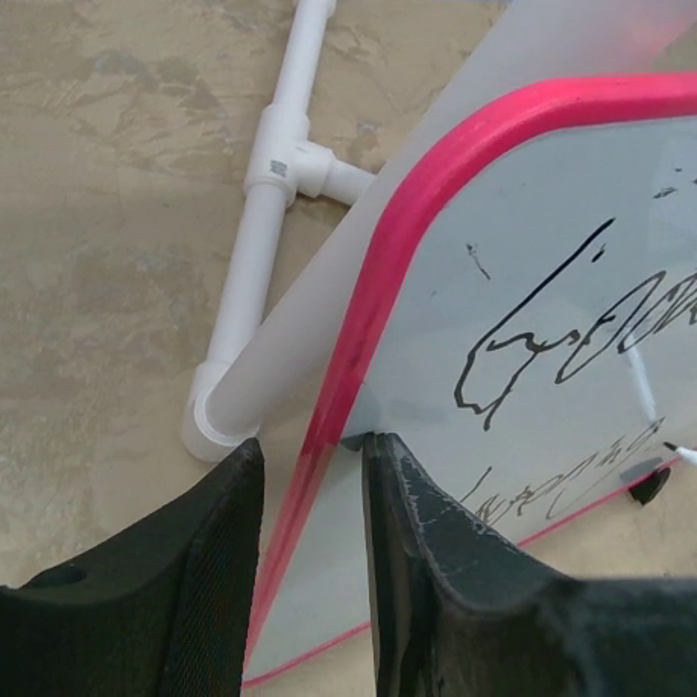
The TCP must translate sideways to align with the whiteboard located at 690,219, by 83 mm to the right.
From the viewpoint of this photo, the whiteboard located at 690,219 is 147 mm away.
